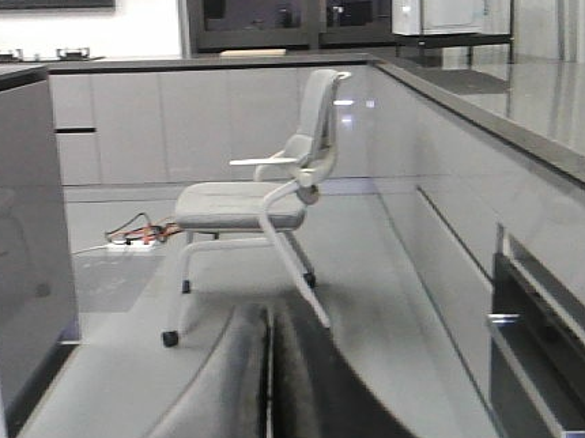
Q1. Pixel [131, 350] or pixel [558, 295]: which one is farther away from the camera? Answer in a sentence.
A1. Of pixel [131, 350] and pixel [558, 295], the camera is farther from pixel [131, 350].

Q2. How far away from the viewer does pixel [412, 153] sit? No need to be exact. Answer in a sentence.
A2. Pixel [412, 153] appears at a camera distance of 2.5 m.

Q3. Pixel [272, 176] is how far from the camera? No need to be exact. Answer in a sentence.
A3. The distance from the camera to pixel [272, 176] is 2.6 m.

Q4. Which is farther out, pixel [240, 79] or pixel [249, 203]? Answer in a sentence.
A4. Given pixel [240, 79] and pixel [249, 203], the farther one from the lens is pixel [240, 79].

